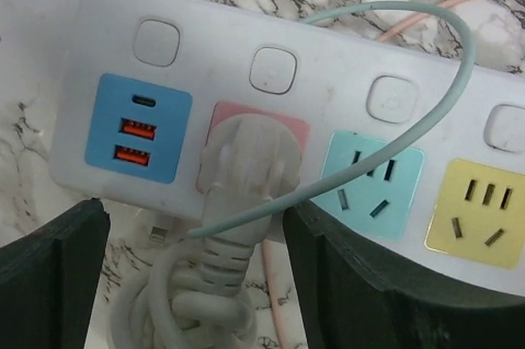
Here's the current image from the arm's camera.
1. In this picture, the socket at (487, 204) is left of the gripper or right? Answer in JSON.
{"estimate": "right"}
